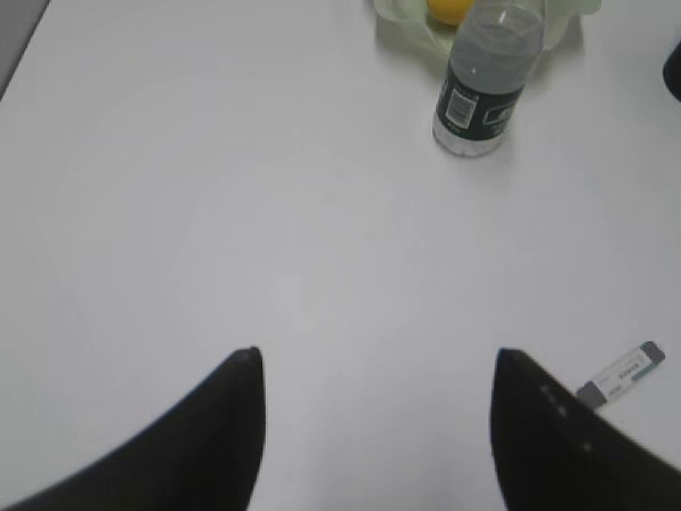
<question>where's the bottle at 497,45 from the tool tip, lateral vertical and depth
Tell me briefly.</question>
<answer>Head 0.081 m to the right, 0.061 m up and 0.284 m forward.</answer>
